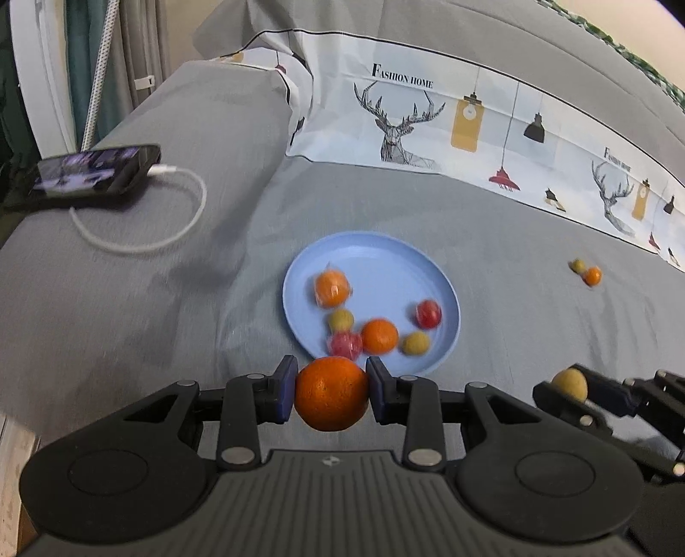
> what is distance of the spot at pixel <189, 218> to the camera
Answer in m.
~0.211 meters
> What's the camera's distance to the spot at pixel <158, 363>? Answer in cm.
~18.6 centimeters
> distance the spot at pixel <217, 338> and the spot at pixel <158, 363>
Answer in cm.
~11.4 centimeters
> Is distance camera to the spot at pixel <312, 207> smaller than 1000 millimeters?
yes
